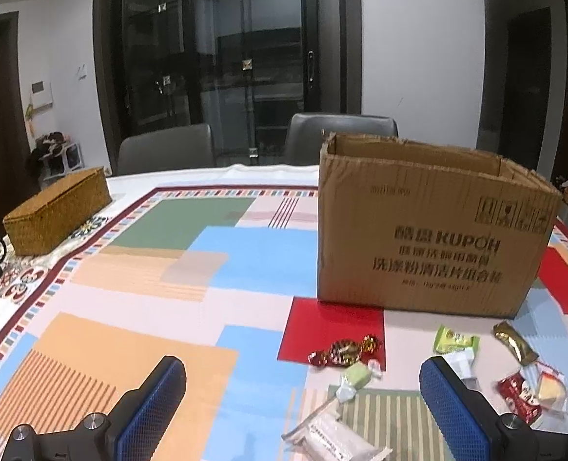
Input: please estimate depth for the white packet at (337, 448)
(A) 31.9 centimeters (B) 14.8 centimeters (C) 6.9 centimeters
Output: (B) 14.8 centimeters
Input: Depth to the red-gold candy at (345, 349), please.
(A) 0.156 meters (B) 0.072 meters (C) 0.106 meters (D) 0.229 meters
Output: (D) 0.229 meters
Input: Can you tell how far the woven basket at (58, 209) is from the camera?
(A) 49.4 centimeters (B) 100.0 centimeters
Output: (A) 49.4 centimeters
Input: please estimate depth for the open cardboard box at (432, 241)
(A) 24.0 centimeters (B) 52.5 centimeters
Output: (A) 24.0 centimeters
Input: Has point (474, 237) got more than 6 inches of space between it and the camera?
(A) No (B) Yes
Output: (B) Yes
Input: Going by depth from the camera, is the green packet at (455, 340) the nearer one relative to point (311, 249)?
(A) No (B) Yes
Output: (B) Yes
